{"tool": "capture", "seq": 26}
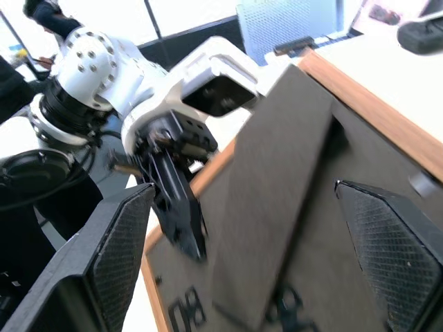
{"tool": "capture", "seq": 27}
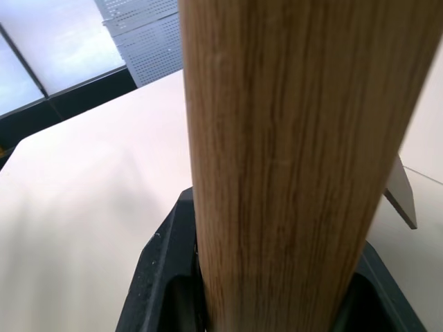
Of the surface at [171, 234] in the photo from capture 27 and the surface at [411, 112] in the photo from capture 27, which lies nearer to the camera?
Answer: The surface at [411, 112] in the photo from capture 27 sits closer.
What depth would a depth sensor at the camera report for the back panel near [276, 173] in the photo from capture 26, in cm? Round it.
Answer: Depth: 13 cm.
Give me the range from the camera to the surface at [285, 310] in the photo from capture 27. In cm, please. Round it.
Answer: Somewhere near 6 cm.
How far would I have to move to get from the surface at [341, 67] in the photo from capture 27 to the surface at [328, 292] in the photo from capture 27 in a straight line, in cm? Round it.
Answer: Around 4 cm.
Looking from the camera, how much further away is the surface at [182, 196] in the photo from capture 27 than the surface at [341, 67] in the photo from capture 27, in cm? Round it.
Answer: The gap is 4 cm.
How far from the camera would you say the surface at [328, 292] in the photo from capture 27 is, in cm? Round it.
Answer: 6 cm.
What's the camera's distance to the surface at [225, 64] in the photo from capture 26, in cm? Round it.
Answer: Somewhere near 18 cm.
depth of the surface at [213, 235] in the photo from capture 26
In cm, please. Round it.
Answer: Approximately 16 cm.
